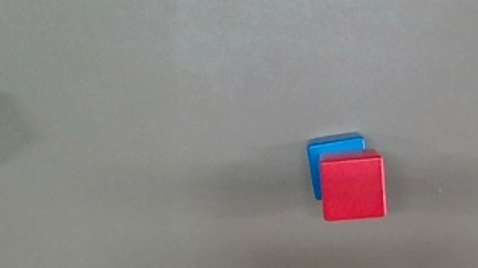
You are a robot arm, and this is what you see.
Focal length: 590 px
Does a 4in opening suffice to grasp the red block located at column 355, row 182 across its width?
Yes

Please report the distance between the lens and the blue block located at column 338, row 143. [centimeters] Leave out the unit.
50.7

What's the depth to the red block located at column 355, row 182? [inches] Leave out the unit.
17.8

